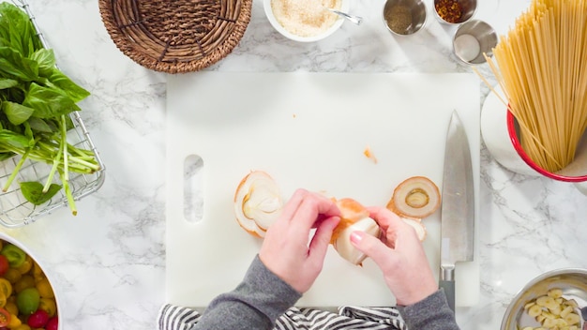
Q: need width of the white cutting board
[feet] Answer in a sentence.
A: I'd put it at 1.5 feet.
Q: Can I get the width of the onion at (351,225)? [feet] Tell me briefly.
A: About 0.3 feet across.
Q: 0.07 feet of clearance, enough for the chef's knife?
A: Nope.
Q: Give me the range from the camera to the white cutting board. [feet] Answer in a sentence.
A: The camera is 4.1 feet from the white cutting board.
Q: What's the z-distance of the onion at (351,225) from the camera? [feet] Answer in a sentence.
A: It's about 3.8 feet away.
